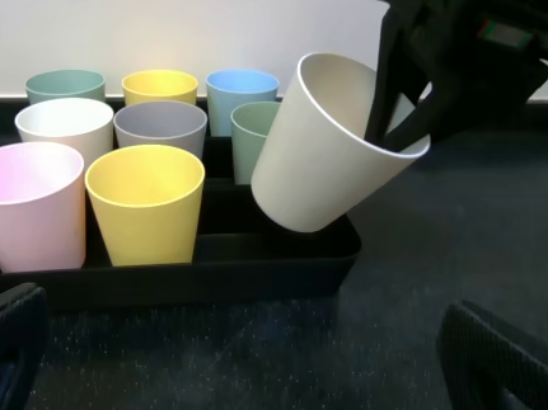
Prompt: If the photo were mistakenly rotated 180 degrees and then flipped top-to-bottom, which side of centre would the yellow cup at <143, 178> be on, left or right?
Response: right

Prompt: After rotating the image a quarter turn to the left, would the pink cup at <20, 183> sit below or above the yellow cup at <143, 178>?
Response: below

